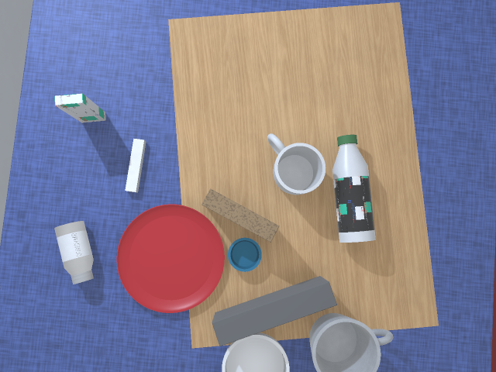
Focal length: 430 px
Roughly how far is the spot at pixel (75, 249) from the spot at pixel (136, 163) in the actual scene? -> 15.7 cm
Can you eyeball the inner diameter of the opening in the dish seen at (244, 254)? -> 4.4 cm
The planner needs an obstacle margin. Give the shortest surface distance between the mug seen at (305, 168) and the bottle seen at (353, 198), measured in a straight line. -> 2.1 cm
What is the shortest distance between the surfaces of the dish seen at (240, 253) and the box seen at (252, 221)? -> 0.9 cm
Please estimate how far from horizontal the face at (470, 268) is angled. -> 0 deg
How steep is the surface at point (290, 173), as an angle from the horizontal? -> 0 deg
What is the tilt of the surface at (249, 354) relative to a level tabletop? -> 0 deg
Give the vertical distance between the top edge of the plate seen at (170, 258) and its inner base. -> 0.9 cm
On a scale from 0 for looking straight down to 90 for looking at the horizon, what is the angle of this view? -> 5 deg
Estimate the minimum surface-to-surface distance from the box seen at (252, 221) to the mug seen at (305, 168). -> 5.1 cm
